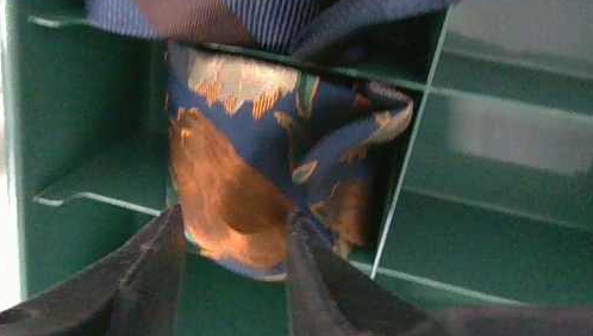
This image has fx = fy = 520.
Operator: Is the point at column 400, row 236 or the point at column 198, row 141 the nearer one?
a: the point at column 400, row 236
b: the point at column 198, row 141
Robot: b
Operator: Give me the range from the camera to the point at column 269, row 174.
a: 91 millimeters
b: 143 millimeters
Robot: b
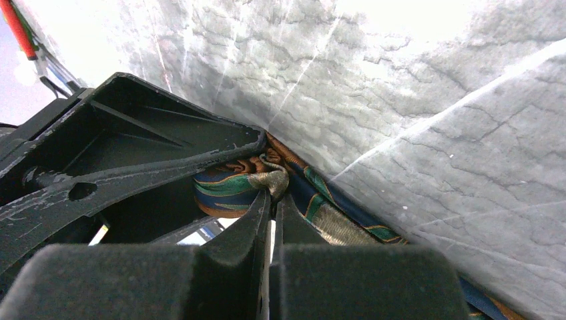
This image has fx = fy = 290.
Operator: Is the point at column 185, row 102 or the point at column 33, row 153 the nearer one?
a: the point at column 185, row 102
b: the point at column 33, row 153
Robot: b
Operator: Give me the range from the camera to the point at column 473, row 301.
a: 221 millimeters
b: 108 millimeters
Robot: b
